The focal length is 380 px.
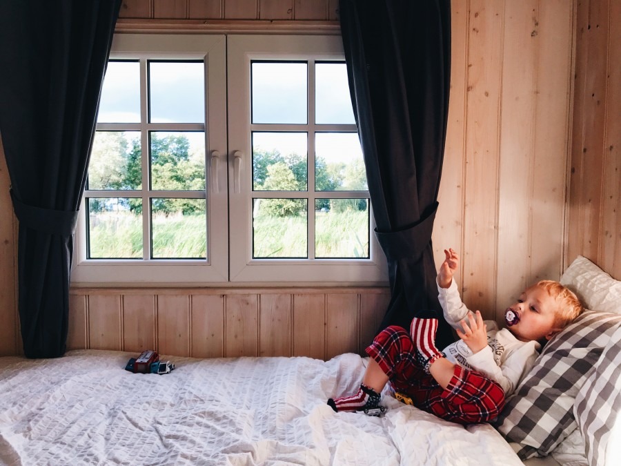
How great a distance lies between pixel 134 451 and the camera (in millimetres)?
1045

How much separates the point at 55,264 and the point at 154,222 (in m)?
0.44

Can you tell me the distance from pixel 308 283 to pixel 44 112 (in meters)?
1.37

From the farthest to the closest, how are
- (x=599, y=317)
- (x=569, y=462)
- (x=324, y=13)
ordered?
(x=324, y=13)
(x=599, y=317)
(x=569, y=462)

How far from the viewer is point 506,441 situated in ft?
3.68

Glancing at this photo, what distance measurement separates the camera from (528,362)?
1298 mm

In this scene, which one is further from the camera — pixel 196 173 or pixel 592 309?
pixel 196 173

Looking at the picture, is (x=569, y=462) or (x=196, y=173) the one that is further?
(x=196, y=173)

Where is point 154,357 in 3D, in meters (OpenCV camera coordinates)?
(-0.66, 0.53, 1.62)

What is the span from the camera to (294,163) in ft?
5.90

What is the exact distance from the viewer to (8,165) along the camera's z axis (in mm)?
1632

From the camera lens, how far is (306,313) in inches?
69.1

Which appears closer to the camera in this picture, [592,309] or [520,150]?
[592,309]

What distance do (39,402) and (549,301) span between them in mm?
1787

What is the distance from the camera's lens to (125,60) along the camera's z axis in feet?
5.80

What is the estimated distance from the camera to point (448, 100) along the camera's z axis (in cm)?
161

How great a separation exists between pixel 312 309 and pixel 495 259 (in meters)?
0.87

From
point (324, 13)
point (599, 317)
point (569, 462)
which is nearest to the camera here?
point (569, 462)

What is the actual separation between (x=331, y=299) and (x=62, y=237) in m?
1.21

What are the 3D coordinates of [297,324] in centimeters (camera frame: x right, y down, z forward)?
(-6, 42, 175)

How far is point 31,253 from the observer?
5.44ft

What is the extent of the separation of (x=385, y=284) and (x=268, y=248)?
575 millimetres

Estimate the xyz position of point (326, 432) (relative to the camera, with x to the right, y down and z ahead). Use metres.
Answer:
(0.05, 0.59, 1.13)
